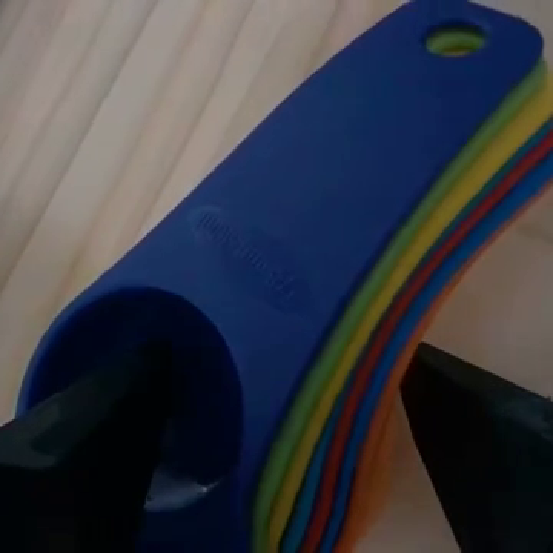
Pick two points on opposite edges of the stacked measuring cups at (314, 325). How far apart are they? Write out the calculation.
True span ≈ 10.1 cm
Edge pixels: (154, 478), (552, 100)
Span in pixels = √((552 - 154)² + (478 - 100)²) = 549 px
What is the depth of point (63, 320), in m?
0.100
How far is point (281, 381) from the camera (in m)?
0.076
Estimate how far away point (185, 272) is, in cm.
8.8
